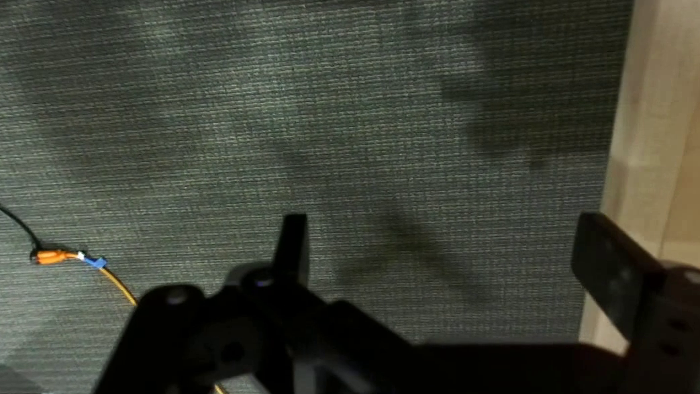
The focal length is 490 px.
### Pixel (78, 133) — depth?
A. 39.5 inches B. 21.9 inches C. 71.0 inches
A

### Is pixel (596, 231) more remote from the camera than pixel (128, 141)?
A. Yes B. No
B

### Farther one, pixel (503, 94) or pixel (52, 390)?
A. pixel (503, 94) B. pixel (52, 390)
B

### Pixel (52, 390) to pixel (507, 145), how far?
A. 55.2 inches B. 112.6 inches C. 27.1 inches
A

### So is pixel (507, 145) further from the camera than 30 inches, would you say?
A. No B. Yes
B

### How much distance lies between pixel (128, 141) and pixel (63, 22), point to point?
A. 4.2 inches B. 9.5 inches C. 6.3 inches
B

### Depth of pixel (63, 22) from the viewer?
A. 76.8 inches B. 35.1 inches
B

